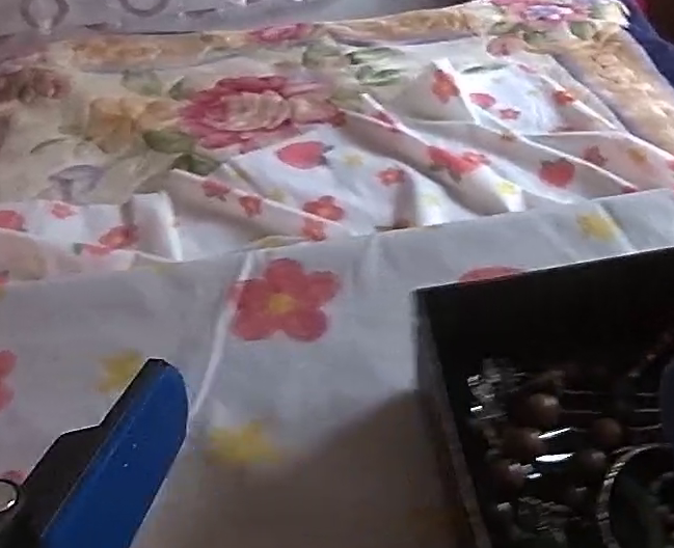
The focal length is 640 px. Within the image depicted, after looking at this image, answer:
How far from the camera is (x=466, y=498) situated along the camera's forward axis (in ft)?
0.57

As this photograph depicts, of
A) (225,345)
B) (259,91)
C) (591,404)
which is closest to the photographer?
(591,404)

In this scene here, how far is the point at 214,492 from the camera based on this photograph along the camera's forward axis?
0.24 metres

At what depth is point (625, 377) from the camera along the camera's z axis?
24.4 centimetres

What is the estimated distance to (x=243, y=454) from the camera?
0.829ft

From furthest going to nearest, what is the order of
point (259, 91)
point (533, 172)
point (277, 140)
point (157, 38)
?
point (157, 38) > point (259, 91) > point (277, 140) > point (533, 172)

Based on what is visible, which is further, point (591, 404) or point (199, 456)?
point (199, 456)

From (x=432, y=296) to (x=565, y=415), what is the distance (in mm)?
68

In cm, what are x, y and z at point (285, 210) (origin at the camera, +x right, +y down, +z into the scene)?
(-6.3, -7.6, 76.6)

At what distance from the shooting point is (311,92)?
3.411ft

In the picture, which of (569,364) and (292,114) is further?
(292,114)

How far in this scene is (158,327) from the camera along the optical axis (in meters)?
0.31

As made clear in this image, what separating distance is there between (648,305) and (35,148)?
0.93 m

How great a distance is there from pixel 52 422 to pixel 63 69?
3.302 feet

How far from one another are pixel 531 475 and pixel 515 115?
0.82 metres

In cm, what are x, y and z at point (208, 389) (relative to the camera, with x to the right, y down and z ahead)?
(-5.8, 5.2, 27.9)

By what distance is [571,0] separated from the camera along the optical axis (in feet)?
3.94

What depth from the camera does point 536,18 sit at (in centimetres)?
116.8

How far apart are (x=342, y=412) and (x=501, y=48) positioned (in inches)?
40.59

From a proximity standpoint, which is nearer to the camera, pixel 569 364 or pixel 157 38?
pixel 569 364

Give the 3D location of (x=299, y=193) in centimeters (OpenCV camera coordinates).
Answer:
(-4.9, -10.3, 82.6)

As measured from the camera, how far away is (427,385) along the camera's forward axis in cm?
22.3

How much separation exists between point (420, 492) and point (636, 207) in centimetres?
21.5
